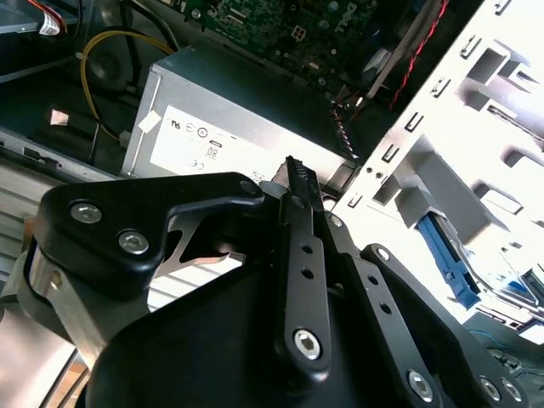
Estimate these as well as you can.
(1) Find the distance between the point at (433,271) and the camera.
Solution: Maybe 47.4cm.
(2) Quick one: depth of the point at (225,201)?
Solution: 10.3cm from the camera.
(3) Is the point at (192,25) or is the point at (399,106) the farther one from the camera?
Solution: The point at (192,25) is more distant.
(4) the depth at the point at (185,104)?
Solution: About 20.2cm from the camera.
